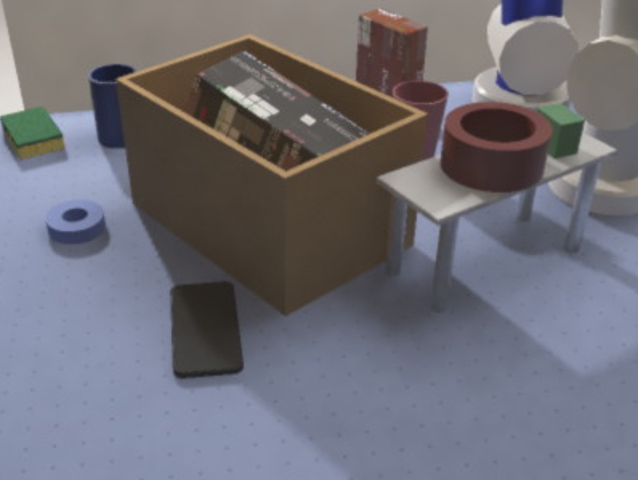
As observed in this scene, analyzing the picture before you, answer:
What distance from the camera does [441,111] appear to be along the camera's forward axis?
111.3 centimetres

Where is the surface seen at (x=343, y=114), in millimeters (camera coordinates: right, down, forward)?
(28, -146, 1025)

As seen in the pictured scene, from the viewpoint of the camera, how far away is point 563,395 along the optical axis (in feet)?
2.729

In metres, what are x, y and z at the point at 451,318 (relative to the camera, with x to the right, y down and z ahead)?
(0.139, 0.083, 0.923)

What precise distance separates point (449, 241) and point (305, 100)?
9.63 inches

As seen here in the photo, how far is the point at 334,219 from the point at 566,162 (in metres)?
0.256

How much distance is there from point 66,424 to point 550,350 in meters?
0.482

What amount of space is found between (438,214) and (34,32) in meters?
0.994

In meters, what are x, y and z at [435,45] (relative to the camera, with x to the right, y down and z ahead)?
(0.223, -0.373, 1.710)

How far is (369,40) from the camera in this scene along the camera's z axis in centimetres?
117.0

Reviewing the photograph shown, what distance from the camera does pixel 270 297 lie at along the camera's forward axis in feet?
3.049

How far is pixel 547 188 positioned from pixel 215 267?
45.1cm

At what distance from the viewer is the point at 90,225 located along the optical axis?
1022mm

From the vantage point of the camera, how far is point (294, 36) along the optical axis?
164.3 cm

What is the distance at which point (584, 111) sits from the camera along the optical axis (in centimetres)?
105.4

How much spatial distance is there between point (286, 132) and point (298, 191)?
10.9 cm

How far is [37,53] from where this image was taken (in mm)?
1566

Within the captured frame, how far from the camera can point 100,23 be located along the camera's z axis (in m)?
1.558
